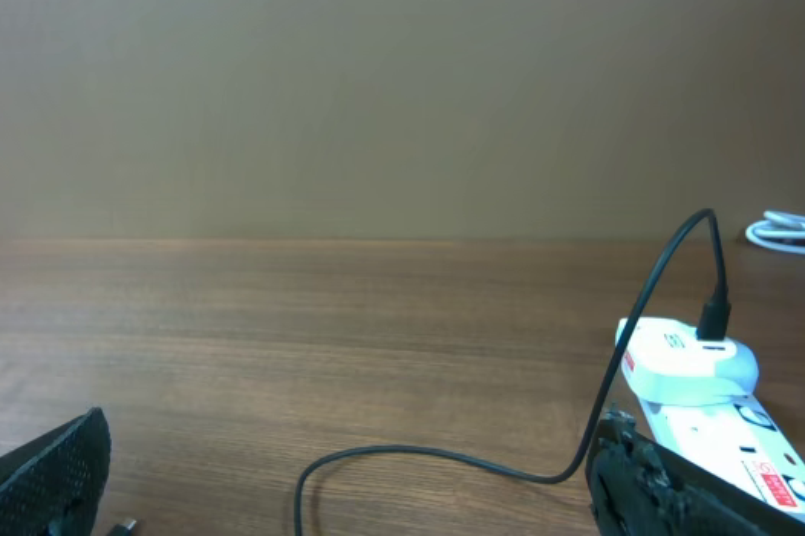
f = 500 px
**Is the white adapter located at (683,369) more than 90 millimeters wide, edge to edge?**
No

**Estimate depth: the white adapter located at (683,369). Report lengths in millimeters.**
Roughly 300 millimeters

